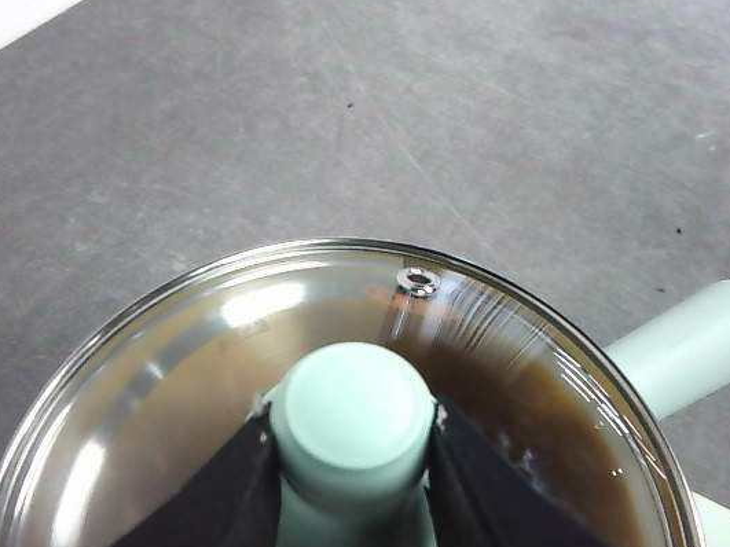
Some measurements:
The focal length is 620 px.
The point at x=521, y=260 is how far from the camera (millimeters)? 380 millimeters
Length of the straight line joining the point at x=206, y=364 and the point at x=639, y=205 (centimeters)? 33.6 centimeters
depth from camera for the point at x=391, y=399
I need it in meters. 0.112 meters
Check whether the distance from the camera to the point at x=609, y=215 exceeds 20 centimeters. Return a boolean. true
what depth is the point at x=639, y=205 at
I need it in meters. 0.410 meters
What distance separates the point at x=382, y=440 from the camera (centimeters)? 10.7 centimeters
